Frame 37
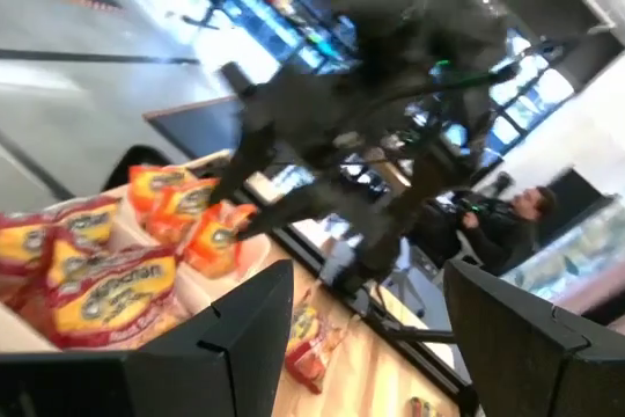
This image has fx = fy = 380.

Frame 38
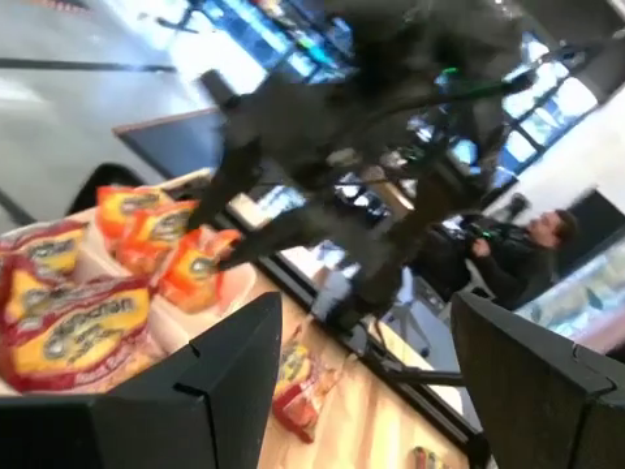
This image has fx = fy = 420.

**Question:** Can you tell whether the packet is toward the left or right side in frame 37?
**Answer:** left

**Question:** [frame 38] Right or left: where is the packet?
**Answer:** left

